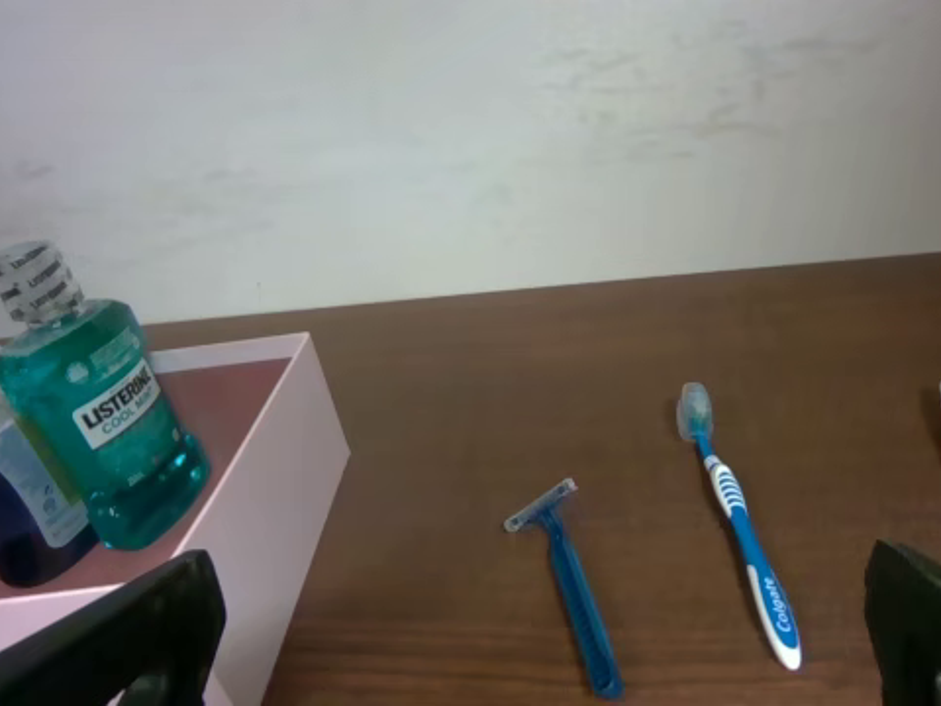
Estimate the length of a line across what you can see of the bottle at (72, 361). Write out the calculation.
Physical size: about 17.8 cm
Opposite edges: (15, 246), (160, 537)
Apparent size = sqrt((160 - 15)^2 + (537 - 246)^2) = 325 px
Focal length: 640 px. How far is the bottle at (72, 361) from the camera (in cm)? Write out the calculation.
Depth = focal length * physical size / apparent size = 640 * 17.8 / 325 = 35.1 cm
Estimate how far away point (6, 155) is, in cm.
61.7
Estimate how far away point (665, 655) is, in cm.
26.9
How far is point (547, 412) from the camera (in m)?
0.441
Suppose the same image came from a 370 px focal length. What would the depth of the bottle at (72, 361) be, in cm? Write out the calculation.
Depth = focal length * physical size / apparent size = 370 * 17.8 / 325 = 20.3 cm
